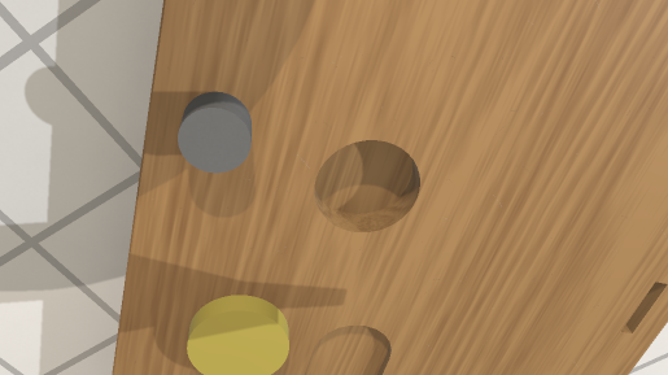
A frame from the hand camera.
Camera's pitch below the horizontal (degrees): 59
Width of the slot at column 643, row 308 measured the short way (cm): 0.5
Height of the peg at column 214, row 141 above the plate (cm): 0.9
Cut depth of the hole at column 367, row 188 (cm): 0.9
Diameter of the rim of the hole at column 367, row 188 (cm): 2.8
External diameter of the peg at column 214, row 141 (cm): 1.6
